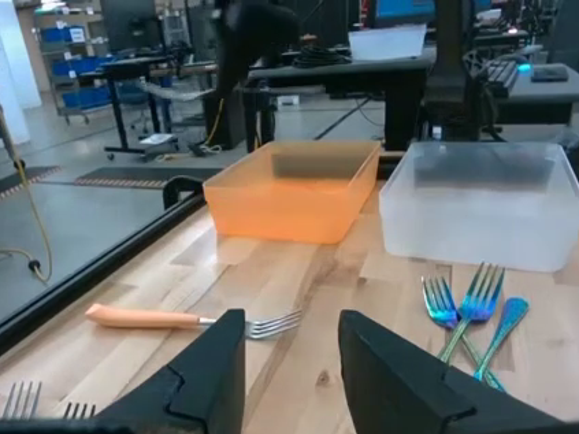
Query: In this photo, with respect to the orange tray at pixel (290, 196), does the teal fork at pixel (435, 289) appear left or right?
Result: right
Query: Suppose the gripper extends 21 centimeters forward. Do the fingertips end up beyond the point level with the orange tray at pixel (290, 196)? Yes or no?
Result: no
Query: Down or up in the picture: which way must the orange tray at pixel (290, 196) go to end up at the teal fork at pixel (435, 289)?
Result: down
